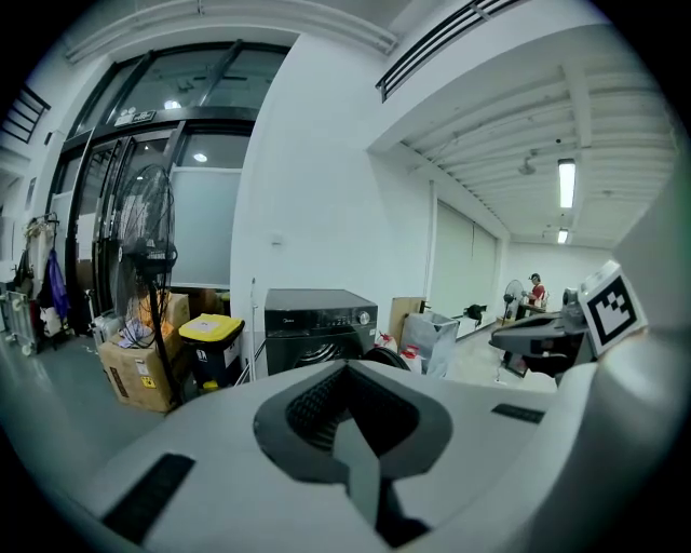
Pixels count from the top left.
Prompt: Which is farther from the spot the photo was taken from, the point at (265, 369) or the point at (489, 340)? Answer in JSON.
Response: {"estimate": "point at (489, 340)"}

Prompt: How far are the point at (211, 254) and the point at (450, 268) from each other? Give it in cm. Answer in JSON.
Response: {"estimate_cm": 346}

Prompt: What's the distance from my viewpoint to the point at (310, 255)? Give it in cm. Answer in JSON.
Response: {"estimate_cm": 144}

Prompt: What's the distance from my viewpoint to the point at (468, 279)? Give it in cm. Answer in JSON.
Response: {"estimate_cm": 296}

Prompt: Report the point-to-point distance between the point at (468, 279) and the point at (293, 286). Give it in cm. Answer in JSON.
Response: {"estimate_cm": 345}

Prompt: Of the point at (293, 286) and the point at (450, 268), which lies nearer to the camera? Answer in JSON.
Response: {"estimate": "point at (293, 286)"}

